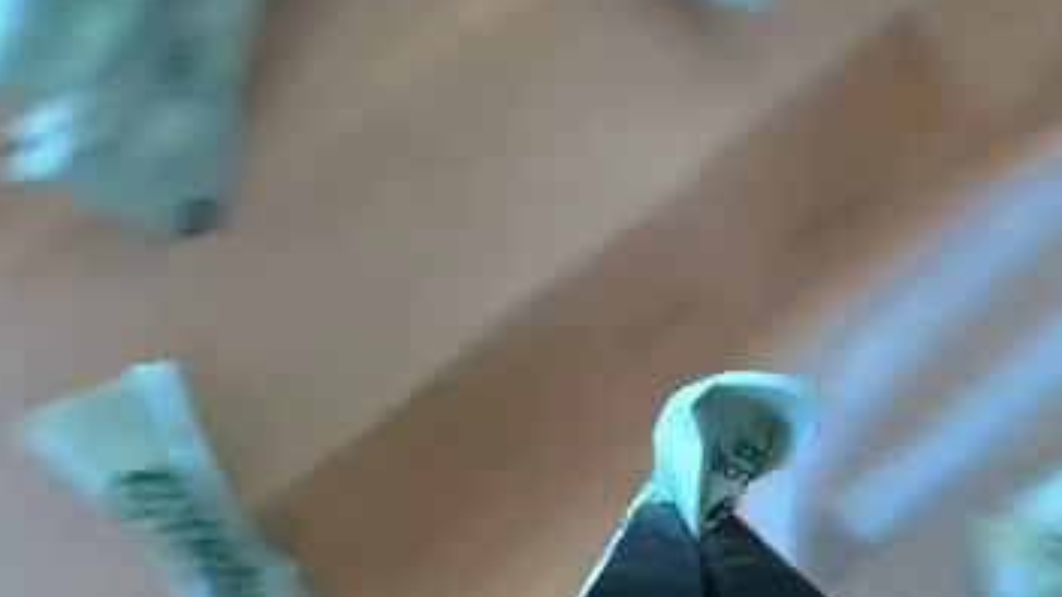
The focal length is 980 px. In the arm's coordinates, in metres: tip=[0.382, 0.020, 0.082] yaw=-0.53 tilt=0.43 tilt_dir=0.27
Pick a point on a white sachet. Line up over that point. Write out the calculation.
White sachet: at (116, 441)
Where the gripper would land: (532, 479)
Gap right in the picture: about -0.072 m
Gap up in the picture: about 0.009 m
Picture right, in the arm's axes = (cos(yaw), sin(yaw)) = (cos(-0.53), sin(-0.53)) = (0.863, -0.506)
Picture up, in the arm's axes = (-sin(yaw), cos(yaw)) = (0.506, 0.863)
Move = gap right * picture right + gap up * picture up = -0.072 * (0.863, -0.506) + 0.009 * (0.506, 0.863) = (-0.058, 0.044) m
New position = tip + move = (0.382, 0.020) + (-0.058, 0.044) = (0.324, 0.064) m
Distance to move = sqrt((-0.058)^2 + 0.044^2) = 0.073 m
Lined up before the move (within 0.02 m)? 0.073 >= 0.02, so no
